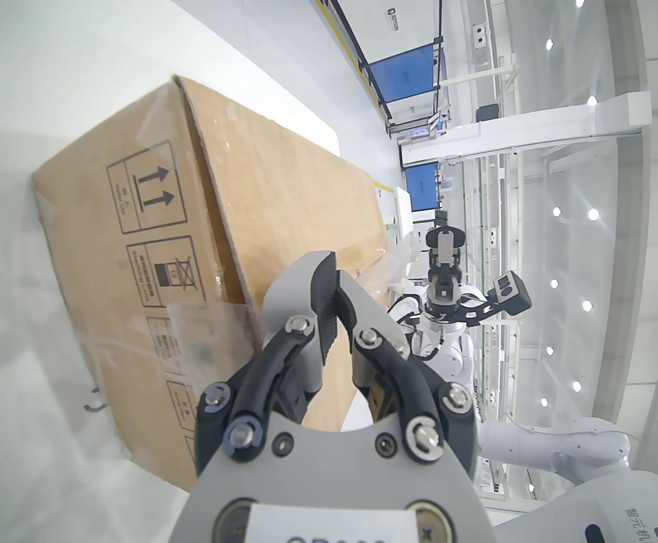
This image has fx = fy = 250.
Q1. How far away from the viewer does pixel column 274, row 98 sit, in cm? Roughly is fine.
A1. It's about 40 cm away.

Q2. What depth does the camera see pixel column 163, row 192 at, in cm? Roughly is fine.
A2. That's 10 cm.

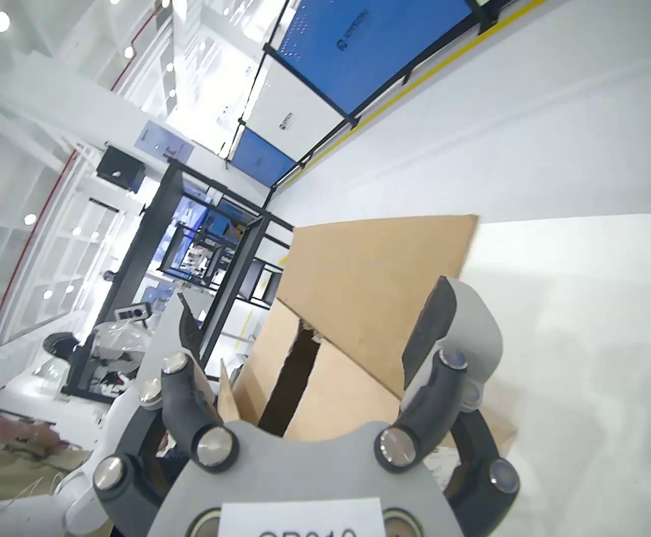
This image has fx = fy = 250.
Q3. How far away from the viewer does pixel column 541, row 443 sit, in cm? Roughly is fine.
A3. It's about 20 cm away.

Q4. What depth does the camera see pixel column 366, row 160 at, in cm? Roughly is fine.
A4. That's 209 cm.

